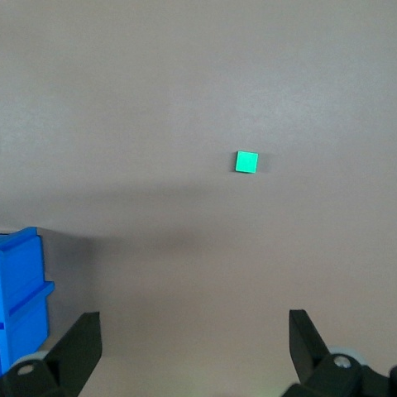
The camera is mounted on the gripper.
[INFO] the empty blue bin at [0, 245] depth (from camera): 0.55 m
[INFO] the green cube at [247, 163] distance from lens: 0.56 m
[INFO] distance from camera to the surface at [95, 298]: 0.67 m
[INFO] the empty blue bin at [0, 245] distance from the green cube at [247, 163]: 0.44 m
